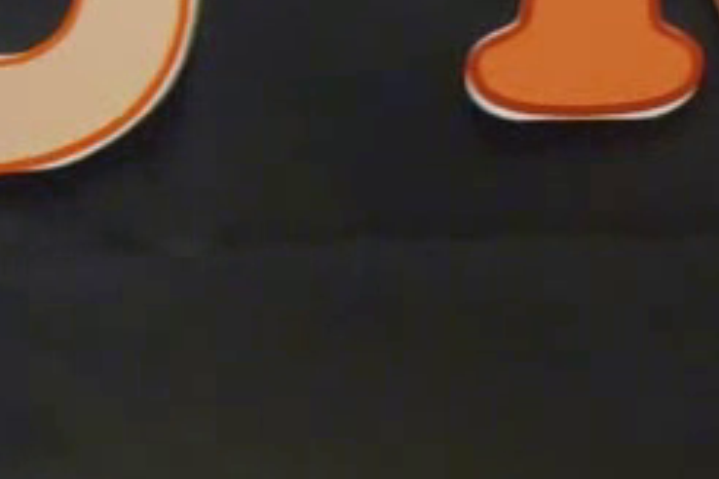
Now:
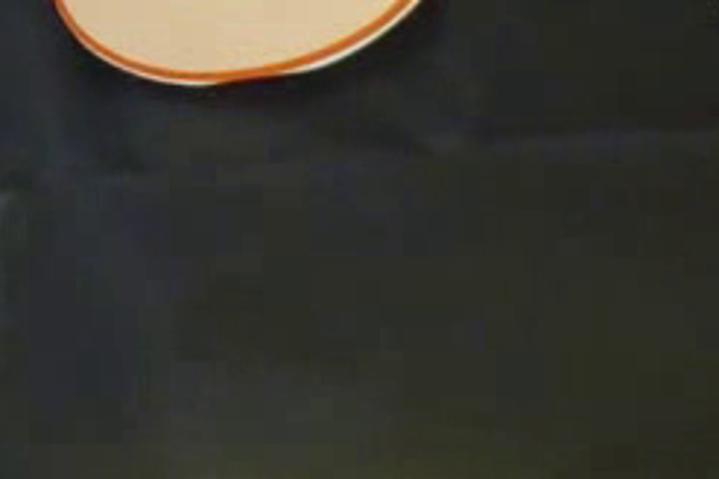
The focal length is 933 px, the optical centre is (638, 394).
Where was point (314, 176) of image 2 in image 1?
[55, 275]
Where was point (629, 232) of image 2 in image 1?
[367, 342]
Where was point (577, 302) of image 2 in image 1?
[315, 413]
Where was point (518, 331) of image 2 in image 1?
[257, 441]
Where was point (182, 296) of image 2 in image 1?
out of view
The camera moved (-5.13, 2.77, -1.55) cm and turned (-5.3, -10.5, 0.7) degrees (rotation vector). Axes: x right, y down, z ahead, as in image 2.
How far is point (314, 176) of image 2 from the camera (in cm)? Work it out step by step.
In image 1: (55, 275)
Lens distortion: too large to triangulate
Depth by eye ≈ 49.6 cm
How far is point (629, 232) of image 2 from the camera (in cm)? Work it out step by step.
In image 1: (367, 342)
Lens distortion: too large to triangulate
Depth by eye ≈ 52.5 cm
